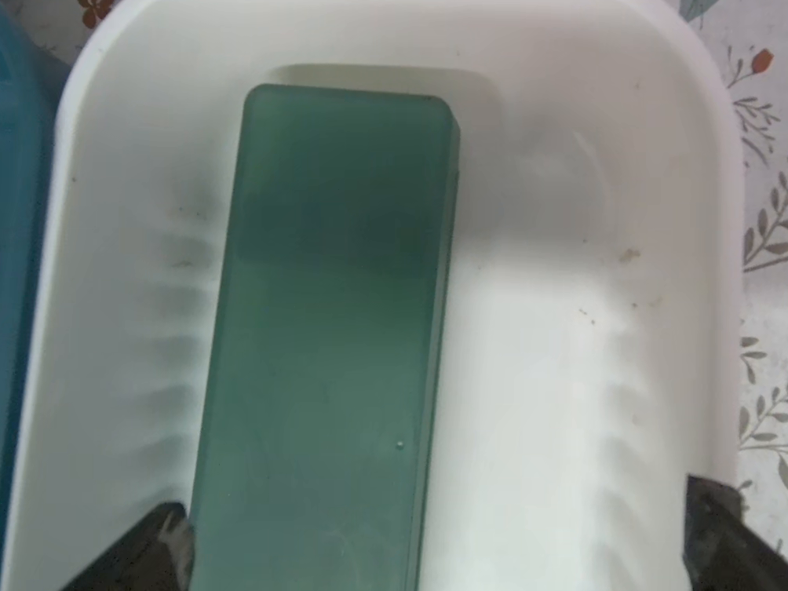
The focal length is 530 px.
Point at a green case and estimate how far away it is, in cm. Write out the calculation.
Location: (311, 470)
Edge pixels: (206, 396), (432, 418)
Apparent size = sqrt((432 - 206)^2 + (418 - 396)^2) = 227 px
Physical size ≈ 6.9 cm
Distance from the camera = focal length * physical size / apparent size = 530 * 6.9 / 227 = 16.1 cm
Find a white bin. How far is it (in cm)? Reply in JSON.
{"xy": [589, 355], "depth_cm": 17.8}
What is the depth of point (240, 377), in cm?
16.1
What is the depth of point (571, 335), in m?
0.179
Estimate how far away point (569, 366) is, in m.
0.178
